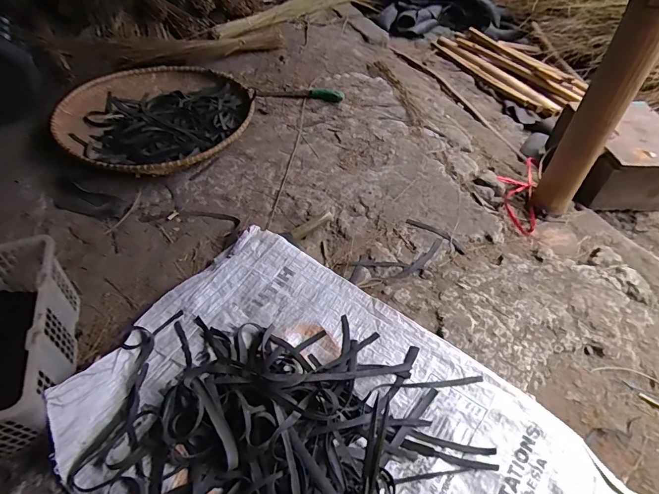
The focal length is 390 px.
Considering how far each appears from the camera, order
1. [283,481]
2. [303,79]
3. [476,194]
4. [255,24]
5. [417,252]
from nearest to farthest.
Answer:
[283,481]
[417,252]
[476,194]
[303,79]
[255,24]

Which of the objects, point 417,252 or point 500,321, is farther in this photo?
point 417,252

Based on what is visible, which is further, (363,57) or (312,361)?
(363,57)

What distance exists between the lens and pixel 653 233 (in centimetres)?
101.2

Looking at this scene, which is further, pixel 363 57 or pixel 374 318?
pixel 363 57

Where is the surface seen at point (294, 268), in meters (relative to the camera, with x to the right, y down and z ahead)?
(-0.073, 0.045, 0.826)

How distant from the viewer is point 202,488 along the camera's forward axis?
1.860ft

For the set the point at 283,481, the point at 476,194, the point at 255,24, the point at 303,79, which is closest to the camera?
the point at 283,481

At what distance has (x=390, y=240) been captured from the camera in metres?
0.88

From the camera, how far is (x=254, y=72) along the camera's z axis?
1.41m

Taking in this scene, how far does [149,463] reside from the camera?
0.59 meters

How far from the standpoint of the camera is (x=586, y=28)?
150.3 cm

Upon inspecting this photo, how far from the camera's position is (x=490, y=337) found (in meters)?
0.72

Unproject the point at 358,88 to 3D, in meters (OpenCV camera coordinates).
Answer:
(0.098, -0.528, 1.314)

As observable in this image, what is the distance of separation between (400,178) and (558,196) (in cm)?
37.3

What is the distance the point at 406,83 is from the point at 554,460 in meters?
1.12

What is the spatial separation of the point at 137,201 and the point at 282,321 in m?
0.49

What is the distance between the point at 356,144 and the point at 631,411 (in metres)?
0.85

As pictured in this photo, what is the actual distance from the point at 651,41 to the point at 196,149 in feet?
3.29

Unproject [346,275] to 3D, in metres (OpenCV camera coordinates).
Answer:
(0.036, 0.061, 0.823)

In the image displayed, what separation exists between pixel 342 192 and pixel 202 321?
456mm

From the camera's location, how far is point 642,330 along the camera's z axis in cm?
76.4

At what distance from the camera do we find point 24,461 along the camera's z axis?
0.60 metres
